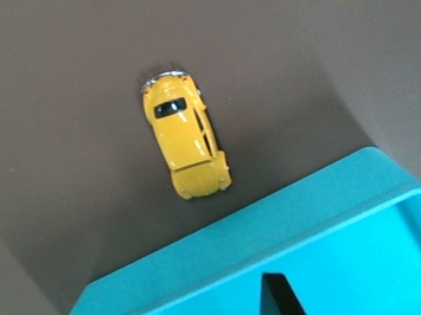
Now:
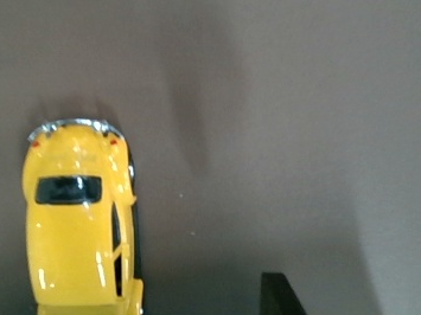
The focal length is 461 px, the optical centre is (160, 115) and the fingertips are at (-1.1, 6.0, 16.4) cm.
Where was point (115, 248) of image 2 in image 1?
[202, 131]
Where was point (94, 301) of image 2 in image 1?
[199, 160]
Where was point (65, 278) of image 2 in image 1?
[182, 155]
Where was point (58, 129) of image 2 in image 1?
[155, 81]
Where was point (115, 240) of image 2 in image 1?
[200, 127]
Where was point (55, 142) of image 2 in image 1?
[155, 88]
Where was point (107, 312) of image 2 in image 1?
[208, 165]
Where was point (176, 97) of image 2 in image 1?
[210, 47]
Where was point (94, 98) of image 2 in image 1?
[168, 61]
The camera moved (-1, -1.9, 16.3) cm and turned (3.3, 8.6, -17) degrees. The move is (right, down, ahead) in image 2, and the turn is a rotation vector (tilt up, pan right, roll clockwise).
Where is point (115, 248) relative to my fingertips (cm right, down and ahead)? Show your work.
In image 1: (202, 131)
Lens distortion: small
Without the rotation = (202, 131) rotated by (-3.3, -8.6, 17) degrees = (123, 159)
Disparity in y = 159 - 248 = -89 px
Pixels from centre = 159 - 115 = 44 px
Depth = (focal length × move down - pixels from centre × move ahead) / disparity = (461 × (-1.9) - 44 × 16.3) / (-89) = (-875.9 - 717.2) / (-89) = -1593.1 / (-89) = 17.9 cm
Right of the camera = (x - centre x) × depth / focal length = (115 - 160) × 17.9 / 461 = -1.7 cm
Down from the camera = (y - centre y) × depth / focal length = (248 - 115) × 17.9 / 461 = 5.2 cm
From the fingertips = (right, down, depth) - fingertips = (-1.7, 5.2, 17.9) - (-1.1, 6.0, 16.4) = (-0.6, -0.8, 1.5) cm
Between the fingers? no
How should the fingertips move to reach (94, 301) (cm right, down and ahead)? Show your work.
In image 1: (199, 160)
Lens distortion: small
Without the rotation = (199, 160) rotated by (-3.3, -8.6, 17) degrees = (112, 186)
Disparity in y = 186 - 301 = -115 px
Pixels from centre = 186 - 115 = 71 px
Depth = (focal length × move down - pixels from centre × move ahead) / disparity = (461 × (-1.9) - 71 × 16.3) / (-115) = (-875.9 - 1157.3) / (-115) = -2033.2 / (-115) = 17.7 cm
Right of the camera = (x - centre x) × depth / focal length = (94 - 160) × 17.7 / 461 = -2.5 cm
Down from the camera = (y - centre y) × depth / focal length = (301 - 115) × 17.7 / 461 = 7.1 cm
From the fingertips = (right, down, depth) - fingertips = (-2.5, 7.1, 17.7) - (-1.1, 6.0, 16.4) = (-1.4, 1.1, 1.3) cm
Between the fingers? maybe
